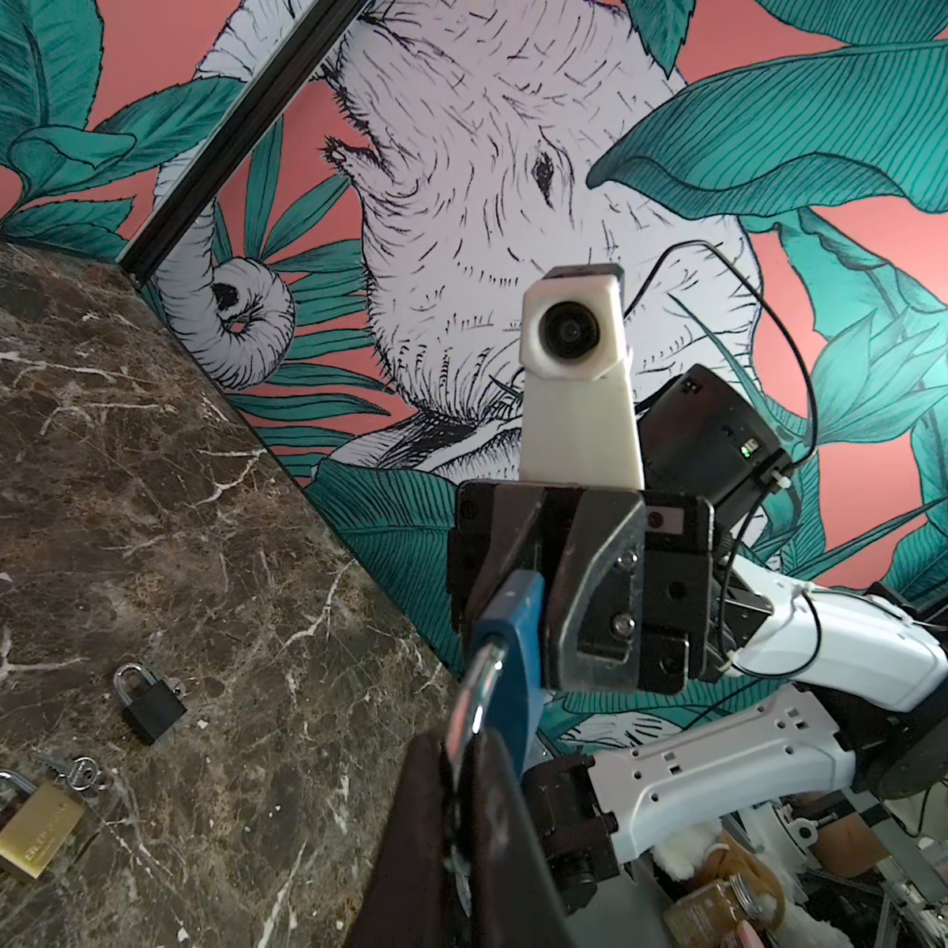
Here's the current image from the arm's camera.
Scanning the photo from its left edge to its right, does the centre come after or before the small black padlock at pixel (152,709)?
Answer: After
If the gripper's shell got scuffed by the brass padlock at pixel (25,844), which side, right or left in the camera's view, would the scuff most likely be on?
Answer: Left
